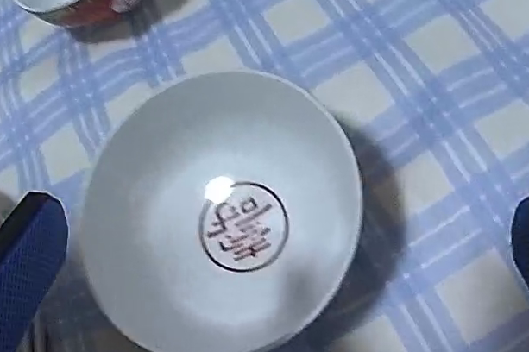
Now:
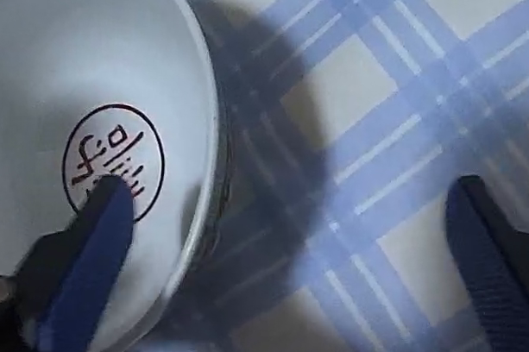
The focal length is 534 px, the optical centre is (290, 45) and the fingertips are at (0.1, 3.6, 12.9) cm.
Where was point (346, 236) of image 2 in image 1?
[413, 282]
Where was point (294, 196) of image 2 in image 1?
[380, 254]
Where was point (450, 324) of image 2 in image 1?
[482, 343]
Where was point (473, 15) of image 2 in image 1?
[508, 143]
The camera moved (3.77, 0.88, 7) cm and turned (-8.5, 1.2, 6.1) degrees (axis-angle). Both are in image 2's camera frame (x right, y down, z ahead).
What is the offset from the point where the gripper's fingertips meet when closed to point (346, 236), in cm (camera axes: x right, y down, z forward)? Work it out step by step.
In image 1: (413, 282)
Lens distortion: too large to triangulate
Estimated depth ≈ 13.1 cm
Right of the camera ≈ 1.4 cm
Down from the camera ≈ 5.0 cm
From the fingertips = (right, down, depth) − fingertips = (1.4, 5.0, 13.1) − (0.1, 3.6, 12.9) = (1.3, 1.4, 0.2) cm
Would the fingertips close on that exact spot? maybe
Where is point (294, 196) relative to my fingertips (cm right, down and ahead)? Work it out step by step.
In image 1: (380, 254)
Lens distortion: too large to triangulate
Estimated depth ≈ 13.9 cm
Right of the camera ≈ 0.1 cm
Down from the camera ≈ 4.1 cm
From the fingertips = (right, down, depth) − fingertips = (0.1, 4.1, 13.9) − (0.1, 3.6, 12.9) = (0.0, 0.5, 1.0) cm
Would the fingertips close on that exact spot? maybe
